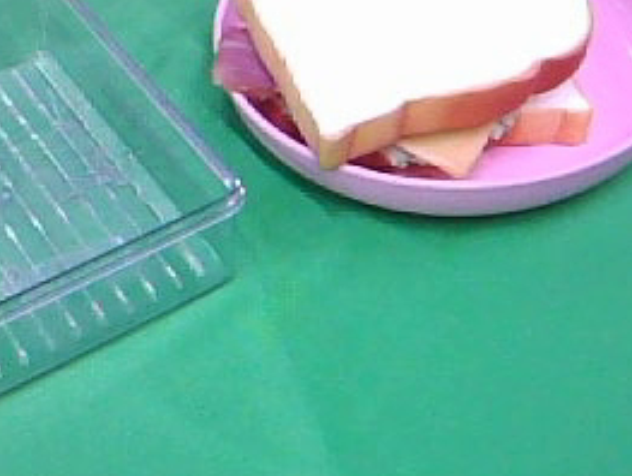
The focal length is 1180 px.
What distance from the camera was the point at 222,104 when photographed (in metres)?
0.539

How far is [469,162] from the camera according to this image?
1.591 feet

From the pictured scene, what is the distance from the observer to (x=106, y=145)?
52.2 cm

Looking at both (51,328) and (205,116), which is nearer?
(51,328)

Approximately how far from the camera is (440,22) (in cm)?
49.8

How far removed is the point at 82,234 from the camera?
1.598ft

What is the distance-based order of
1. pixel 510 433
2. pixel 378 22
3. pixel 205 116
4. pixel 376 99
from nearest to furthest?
pixel 510 433 < pixel 376 99 < pixel 378 22 < pixel 205 116

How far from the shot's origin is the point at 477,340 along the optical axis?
17.64 inches

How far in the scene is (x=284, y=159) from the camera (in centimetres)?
49.5

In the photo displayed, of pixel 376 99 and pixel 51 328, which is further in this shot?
pixel 376 99

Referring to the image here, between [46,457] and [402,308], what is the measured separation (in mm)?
145

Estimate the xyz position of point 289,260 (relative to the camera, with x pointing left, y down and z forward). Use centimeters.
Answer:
(1.1, 0.9, 47.6)

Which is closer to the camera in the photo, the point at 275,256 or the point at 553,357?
the point at 553,357

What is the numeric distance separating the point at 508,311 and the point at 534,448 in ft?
0.202

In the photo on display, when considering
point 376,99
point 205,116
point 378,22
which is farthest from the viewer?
point 205,116

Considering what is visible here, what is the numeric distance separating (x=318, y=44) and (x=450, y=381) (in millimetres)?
149

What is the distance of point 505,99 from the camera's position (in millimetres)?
478

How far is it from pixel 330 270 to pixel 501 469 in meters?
0.109

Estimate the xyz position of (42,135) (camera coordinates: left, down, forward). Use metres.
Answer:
(0.122, -0.045, 0.528)

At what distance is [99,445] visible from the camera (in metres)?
0.418

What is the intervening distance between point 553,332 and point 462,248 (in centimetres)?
5.3

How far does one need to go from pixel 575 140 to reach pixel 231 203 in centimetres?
16.3

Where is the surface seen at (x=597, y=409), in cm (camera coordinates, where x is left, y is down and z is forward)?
(-10.1, 6.2, 42.6)
